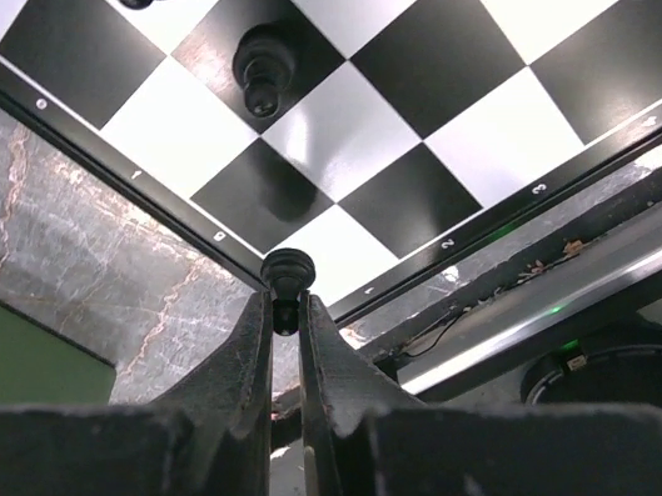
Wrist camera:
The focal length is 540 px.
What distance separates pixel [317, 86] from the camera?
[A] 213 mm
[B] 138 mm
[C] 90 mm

B

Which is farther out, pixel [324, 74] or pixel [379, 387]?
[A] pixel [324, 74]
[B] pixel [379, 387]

A

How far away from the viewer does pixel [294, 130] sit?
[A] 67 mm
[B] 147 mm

B

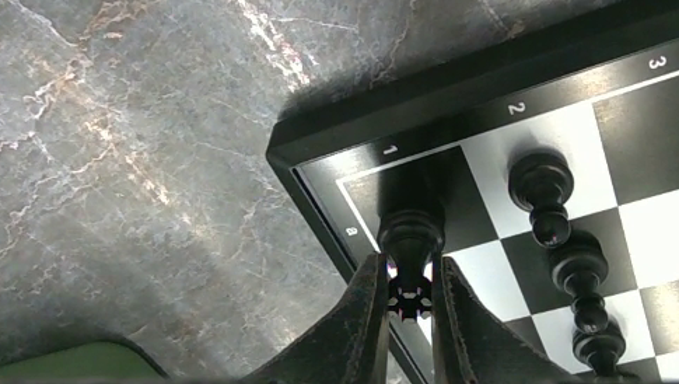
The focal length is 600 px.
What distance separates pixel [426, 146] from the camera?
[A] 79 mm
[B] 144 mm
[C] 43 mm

B

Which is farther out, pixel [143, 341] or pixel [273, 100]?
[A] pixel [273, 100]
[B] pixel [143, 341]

B

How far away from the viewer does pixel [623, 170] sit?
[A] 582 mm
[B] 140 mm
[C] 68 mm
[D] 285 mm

B

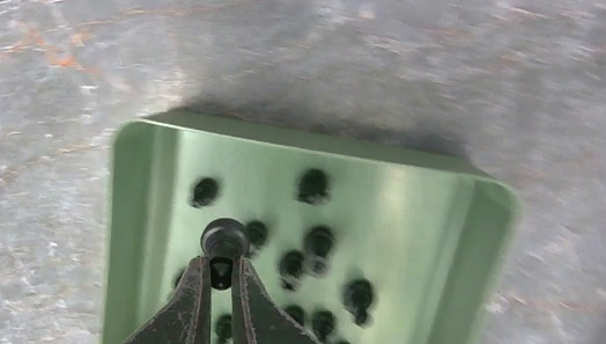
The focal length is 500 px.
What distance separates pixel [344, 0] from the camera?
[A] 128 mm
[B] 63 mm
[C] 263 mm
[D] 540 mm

C

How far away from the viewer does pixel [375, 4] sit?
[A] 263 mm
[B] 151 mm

A

